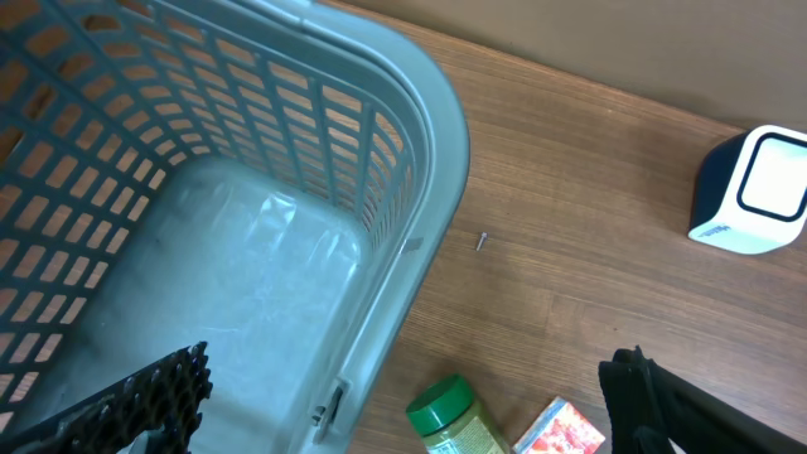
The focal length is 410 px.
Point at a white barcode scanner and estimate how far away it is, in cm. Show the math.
Location: (749, 203)
Endpoints: (743, 252), (761, 126)
Size in the image = √((761 − 743)² + (252 − 126)²) = 127 px
Real size ≈ 14.2 cm
Depth = focal length × real size ÷ size in the image = 410 × 14.2 ÷ 127 = 45.8 cm
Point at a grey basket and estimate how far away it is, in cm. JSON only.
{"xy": [279, 87], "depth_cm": 26.9}
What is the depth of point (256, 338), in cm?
40.3
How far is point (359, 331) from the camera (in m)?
0.165
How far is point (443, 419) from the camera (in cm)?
36.1
